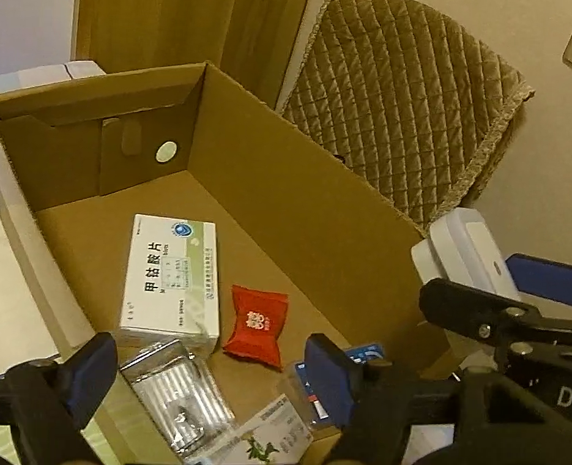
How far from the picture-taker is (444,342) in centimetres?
29.8

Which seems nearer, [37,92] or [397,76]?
[37,92]

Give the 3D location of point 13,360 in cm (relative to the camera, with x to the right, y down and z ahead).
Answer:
(-18.9, 9.2, 27.2)

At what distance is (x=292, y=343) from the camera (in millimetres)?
361

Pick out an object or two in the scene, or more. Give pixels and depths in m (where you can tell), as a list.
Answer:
- long white ointment carton [271,443]
- white medicine box [170,281]: 0.336 m
- red candy wrapper [256,324]: 0.344 m
- cardboard box [320,183]: 0.349 m
- blue packet [363,352]
- silver blister pack [177,391]: 0.276 m

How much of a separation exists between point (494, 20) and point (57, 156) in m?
0.684

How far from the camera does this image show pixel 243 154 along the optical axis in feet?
1.337

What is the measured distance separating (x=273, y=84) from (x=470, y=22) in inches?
18.68

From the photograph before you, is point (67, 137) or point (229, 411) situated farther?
point (67, 137)

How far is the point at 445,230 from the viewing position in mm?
182

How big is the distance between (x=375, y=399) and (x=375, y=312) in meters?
0.267

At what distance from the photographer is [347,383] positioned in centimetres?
10.9

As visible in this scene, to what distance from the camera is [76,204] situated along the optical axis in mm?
397

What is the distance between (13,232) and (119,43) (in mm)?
472

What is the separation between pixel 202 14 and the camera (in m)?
0.726

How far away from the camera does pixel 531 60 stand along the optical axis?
62.6 centimetres

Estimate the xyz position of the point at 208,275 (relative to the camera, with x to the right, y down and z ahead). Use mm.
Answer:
(-61, 33, 353)

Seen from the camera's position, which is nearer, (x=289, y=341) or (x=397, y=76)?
(x=289, y=341)
